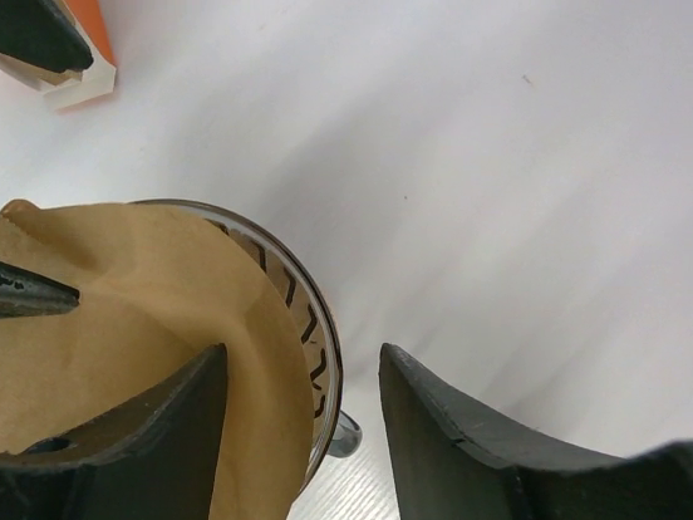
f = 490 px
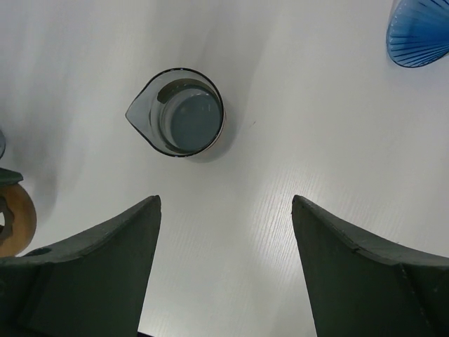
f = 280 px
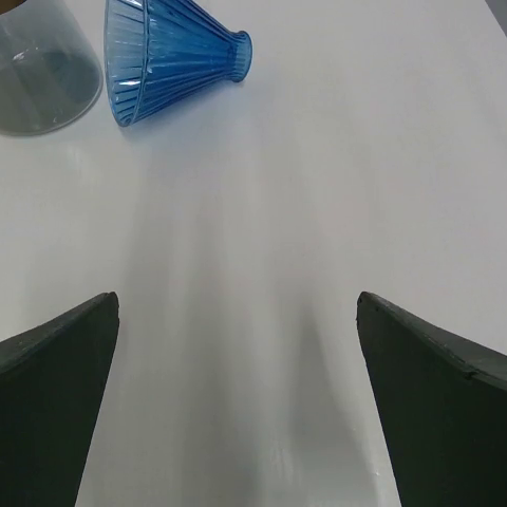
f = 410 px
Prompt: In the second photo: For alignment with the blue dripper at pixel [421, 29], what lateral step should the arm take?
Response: With respect to the gripper tips, the lateral displacement of the blue dripper at pixel [421, 29] is 0.228 metres to the right.

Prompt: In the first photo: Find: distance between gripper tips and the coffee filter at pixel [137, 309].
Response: The gap from the gripper tips to the coffee filter at pixel [137, 309] is around 0.052 metres.

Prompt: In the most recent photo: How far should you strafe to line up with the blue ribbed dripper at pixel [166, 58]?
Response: The sideways correction needed to align the end effector with the blue ribbed dripper at pixel [166, 58] is 0.040 metres to the left.

